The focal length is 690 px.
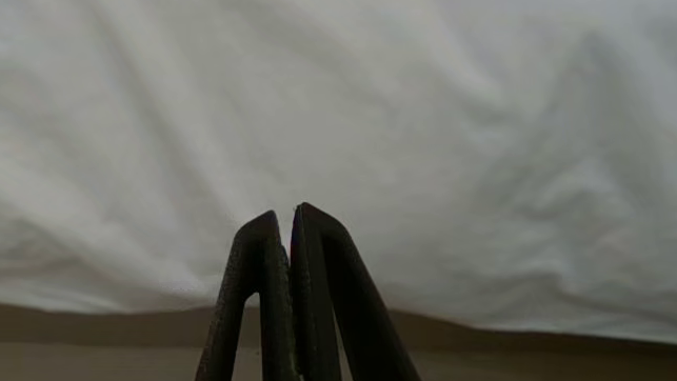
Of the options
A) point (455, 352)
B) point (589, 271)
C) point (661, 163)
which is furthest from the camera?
point (455, 352)

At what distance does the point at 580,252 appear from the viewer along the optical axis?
0.427 meters

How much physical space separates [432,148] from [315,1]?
0.094 m

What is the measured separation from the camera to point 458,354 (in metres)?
0.862

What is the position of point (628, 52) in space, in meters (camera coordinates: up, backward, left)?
(0.066, -0.370, -0.138)

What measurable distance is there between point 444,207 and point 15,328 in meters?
0.645

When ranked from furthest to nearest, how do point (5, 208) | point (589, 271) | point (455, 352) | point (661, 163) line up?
1. point (455, 352)
2. point (589, 271)
3. point (661, 163)
4. point (5, 208)

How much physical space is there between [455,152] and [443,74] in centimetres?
4.0

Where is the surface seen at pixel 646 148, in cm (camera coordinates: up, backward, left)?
(2.0, -39.1, -15.8)

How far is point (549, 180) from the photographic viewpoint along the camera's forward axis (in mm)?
393

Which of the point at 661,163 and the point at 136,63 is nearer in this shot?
the point at 136,63

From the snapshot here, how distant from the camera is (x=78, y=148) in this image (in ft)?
1.170

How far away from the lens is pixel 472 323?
475mm

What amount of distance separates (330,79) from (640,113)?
0.521 ft

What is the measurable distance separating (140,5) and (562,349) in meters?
0.713

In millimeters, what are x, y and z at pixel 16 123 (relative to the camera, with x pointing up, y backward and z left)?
(36, -348, 170)

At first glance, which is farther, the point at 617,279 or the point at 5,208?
the point at 617,279

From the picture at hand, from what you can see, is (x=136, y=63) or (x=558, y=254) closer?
(x=136, y=63)

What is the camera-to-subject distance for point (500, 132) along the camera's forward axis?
0.368m

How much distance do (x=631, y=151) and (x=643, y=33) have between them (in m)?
0.060

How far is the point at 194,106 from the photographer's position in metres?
0.361

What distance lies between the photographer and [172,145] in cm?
36.3

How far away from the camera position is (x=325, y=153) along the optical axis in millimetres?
364
